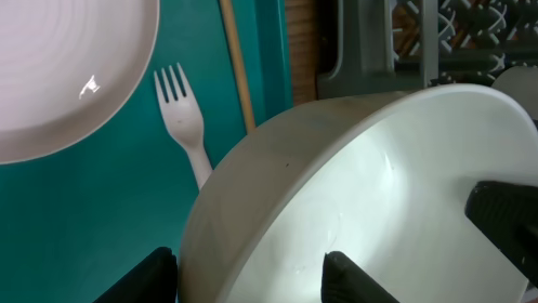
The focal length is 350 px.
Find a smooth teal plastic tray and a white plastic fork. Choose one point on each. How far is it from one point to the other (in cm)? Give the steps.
Smooth teal plastic tray: pixel (27, 232), depth ≈ 22.7 cm
White plastic fork: pixel (181, 113), depth ≈ 23.6 cm
Gap across the image ≈ 12.6 cm
Depth gap = 23.6 - 22.7 = 0.9 cm
Straight-line distance = √(gap across the image² + depth gap²) = √(12.6² + 0.9²) = 12.6 cm
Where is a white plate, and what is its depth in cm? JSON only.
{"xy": [31, 15], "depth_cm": 20.2}
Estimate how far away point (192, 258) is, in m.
0.083
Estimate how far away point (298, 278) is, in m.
0.120
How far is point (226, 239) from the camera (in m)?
0.073
